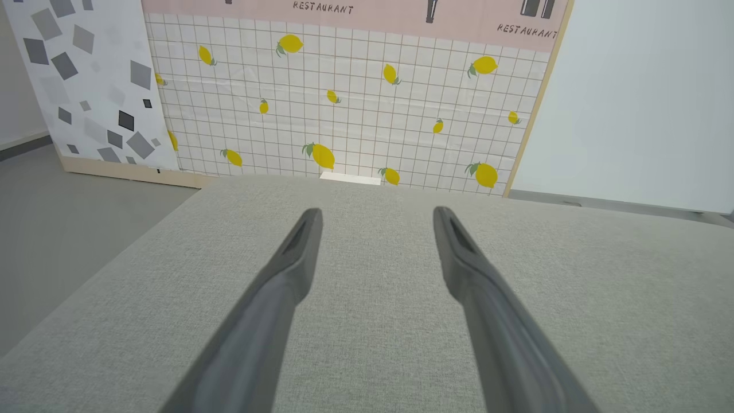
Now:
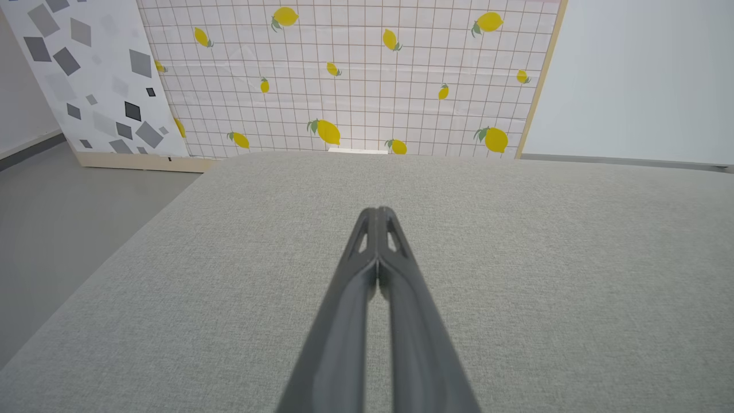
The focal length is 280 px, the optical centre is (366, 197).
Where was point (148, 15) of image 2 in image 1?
[154, 30]
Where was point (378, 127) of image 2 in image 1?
[373, 154]
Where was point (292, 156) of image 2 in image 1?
[289, 182]
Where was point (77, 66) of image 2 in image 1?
[74, 72]
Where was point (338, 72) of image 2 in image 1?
[338, 100]
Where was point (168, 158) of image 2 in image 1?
[157, 170]
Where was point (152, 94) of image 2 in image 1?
[149, 105]
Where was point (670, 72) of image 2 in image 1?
[651, 122]
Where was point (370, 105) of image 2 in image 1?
[367, 133]
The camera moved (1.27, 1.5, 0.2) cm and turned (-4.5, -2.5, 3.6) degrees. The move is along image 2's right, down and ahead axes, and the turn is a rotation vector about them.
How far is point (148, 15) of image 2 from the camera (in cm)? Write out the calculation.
Same point in image 1: (154, 30)
Lens distortion: too large to triangulate
Depth ≈ 81.1 cm
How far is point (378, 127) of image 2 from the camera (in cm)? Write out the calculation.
Same point in image 1: (373, 154)
Lens distortion: small
Without the rotation = (373, 154) rotated by (4.5, 2.5, -3.6) degrees = (382, 130)
Parallax in x = 382 - 378 = 4 px, too small to triangulate
Depth ≈ 96.6 cm
